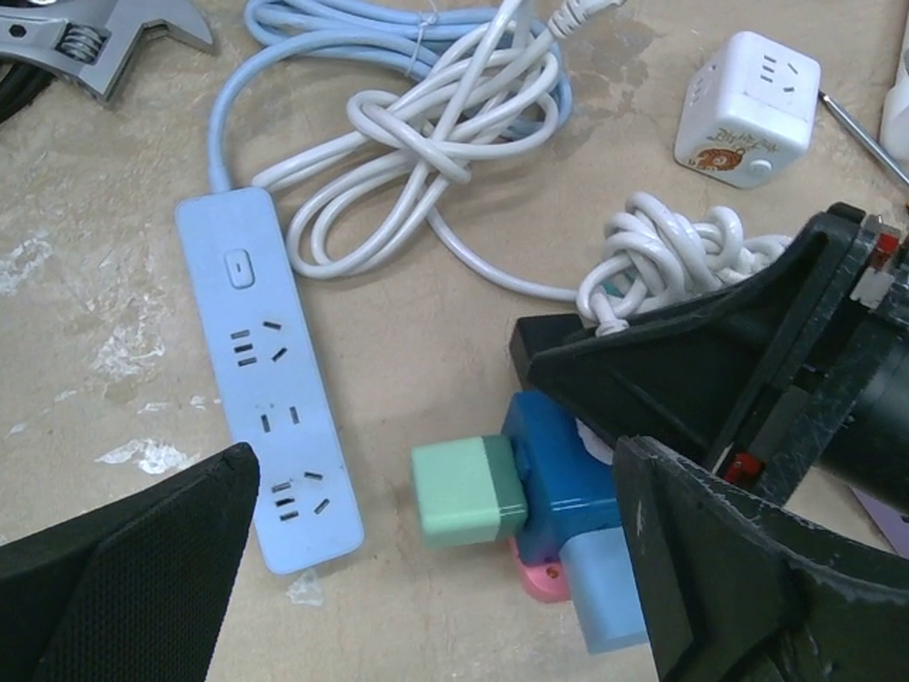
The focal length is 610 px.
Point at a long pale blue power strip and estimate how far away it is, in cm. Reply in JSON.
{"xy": [245, 287], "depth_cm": 27.4}
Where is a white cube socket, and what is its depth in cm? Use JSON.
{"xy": [754, 88], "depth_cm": 32.2}
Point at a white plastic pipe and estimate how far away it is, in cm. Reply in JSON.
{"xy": [905, 134], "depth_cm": 38.3}
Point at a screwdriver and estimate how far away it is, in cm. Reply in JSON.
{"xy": [842, 117], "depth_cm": 40.0}
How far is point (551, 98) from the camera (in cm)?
32.6
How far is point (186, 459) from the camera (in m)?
0.282
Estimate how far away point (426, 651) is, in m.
0.292
